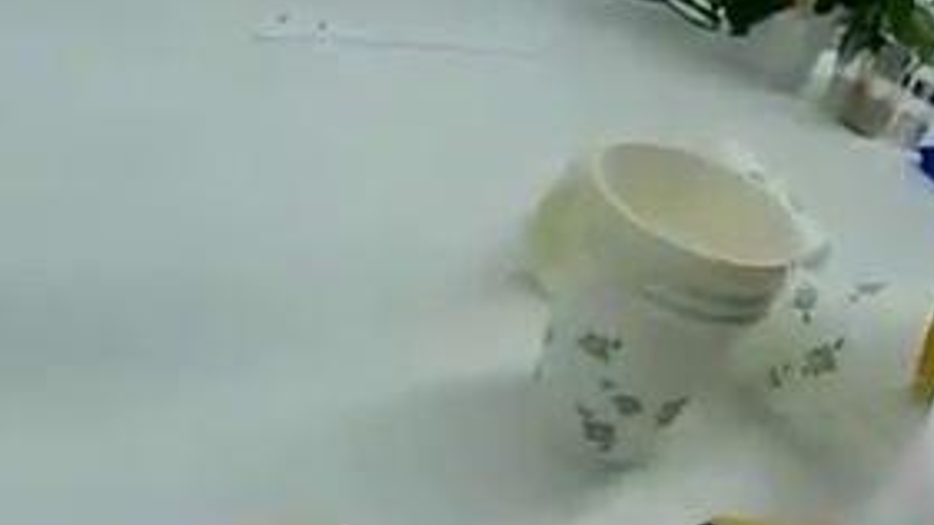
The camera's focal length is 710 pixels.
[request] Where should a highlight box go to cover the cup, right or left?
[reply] right
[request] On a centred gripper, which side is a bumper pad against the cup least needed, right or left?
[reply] left
